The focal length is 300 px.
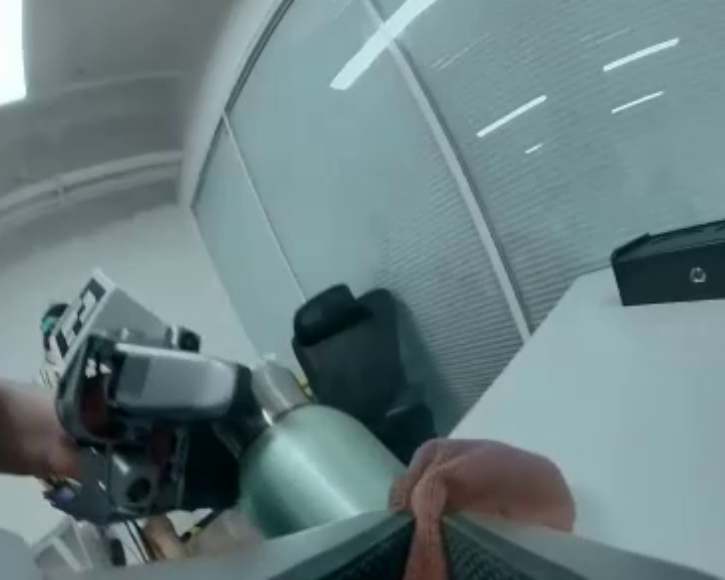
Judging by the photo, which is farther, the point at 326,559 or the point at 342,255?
the point at 342,255

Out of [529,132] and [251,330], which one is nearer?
[529,132]

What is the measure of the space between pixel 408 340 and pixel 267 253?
3.533 ft

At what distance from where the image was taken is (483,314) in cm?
97.9

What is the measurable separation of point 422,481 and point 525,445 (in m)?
0.138

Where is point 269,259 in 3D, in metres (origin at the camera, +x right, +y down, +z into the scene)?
(-0.565, -0.194, 1.884)

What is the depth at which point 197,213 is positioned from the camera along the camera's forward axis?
2.553 m

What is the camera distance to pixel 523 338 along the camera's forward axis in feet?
2.867

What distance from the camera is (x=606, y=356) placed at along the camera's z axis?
23.8 centimetres

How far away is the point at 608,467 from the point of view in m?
0.118

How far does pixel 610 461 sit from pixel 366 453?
151 millimetres

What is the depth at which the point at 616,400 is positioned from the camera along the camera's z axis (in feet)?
0.556

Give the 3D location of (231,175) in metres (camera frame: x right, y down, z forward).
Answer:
(-0.839, -0.741, 1.941)

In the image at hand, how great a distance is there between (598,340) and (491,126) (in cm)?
75.6

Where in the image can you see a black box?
[706, 261]

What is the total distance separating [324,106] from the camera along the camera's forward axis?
123.7cm

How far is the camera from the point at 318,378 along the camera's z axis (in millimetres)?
1266

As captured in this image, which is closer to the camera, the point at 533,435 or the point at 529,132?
the point at 533,435
